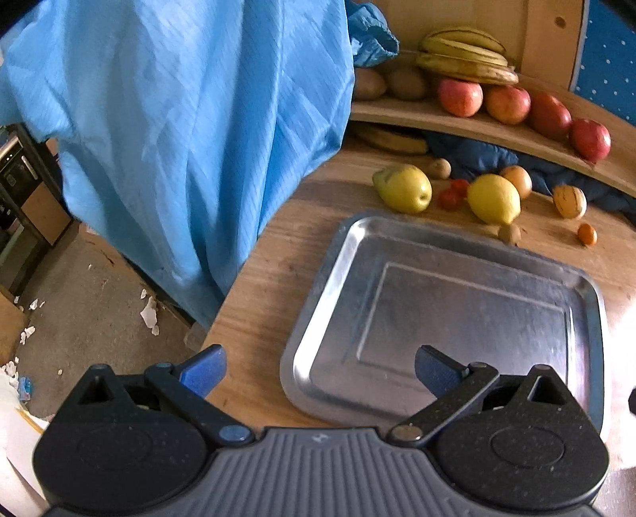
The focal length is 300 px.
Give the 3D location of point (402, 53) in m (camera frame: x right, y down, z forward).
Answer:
(0.119, -0.322, 0.325)

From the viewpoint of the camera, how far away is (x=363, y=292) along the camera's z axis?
265mm

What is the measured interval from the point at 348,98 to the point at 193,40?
0.220 meters

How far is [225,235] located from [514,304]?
1.031 ft

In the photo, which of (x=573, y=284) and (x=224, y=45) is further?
(x=573, y=284)

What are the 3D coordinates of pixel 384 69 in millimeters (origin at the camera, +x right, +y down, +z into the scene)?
(91, -292, 337)

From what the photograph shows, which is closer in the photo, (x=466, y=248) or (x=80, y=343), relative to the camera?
(x=466, y=248)

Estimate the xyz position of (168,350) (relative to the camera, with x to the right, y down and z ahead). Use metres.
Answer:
(-0.596, 0.293, 1.022)

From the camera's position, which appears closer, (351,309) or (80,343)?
(351,309)

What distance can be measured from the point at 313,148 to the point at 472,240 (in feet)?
0.661

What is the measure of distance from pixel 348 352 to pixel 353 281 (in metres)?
0.069

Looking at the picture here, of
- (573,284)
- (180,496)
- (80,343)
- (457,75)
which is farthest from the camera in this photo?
(80,343)

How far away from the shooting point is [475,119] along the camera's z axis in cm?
31.8

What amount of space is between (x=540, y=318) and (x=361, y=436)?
0.265 metres

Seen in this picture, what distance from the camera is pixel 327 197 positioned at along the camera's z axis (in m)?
0.346

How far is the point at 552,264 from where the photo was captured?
0.242m

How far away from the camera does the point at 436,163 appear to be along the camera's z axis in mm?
334

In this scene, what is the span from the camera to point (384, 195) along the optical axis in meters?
0.305

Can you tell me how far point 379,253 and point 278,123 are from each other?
0.606ft

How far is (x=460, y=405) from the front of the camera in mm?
67

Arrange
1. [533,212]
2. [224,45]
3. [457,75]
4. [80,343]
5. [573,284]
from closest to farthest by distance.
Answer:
[224,45] < [573,284] < [457,75] < [533,212] < [80,343]

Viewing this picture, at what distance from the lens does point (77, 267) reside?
1370 mm

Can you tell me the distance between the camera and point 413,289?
0.858 ft
